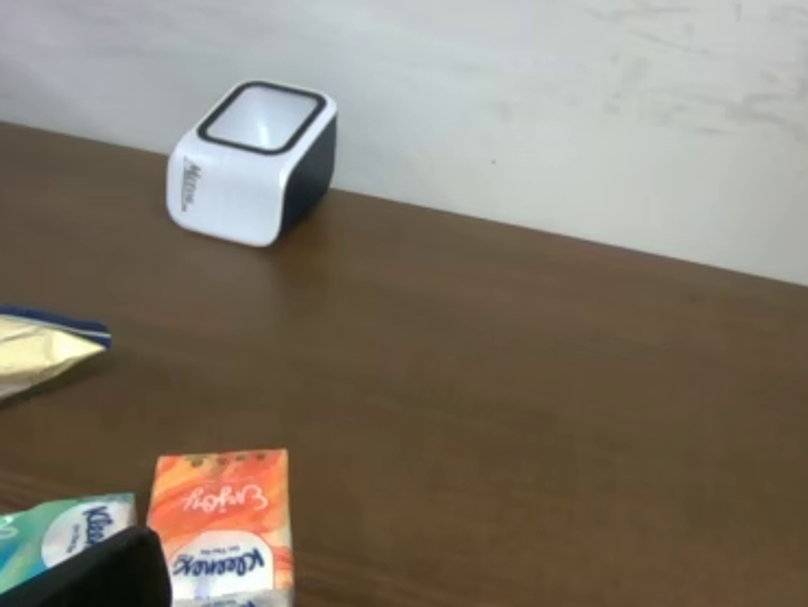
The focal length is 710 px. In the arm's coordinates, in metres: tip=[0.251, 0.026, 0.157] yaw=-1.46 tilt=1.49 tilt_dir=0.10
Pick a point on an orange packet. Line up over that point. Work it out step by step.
Orange packet: pixel (217, 516)
Where the gripper would land: below the picture
Gap right in the picture ≈ -0.090 m
Gap up in the picture ≈ 0.127 m
Picture right, in the arm's axes = (cos(yaw), sin(yaw)) = (cos(-1.46), sin(-1.46)) = (0.111, -0.994)
Picture up, in the arm's axes = (-sin(yaw), cos(yaw)) = (0.994, 0.111)
Move = gap right × picture right + gap up × picture up = -0.090 × (0.111, -0.994) + 0.127 × (0.994, 0.111) = (0.116, 0.104) m
Target = tip + move = (0.251, 0.026) + (0.116, 0.104) = (0.367, 0.130) m
Distance to move = √(0.116² + 0.104²) = 0.156 m
Lined up to begin with (within 0.02 m)? 0.156 ≥ 0.02, so no
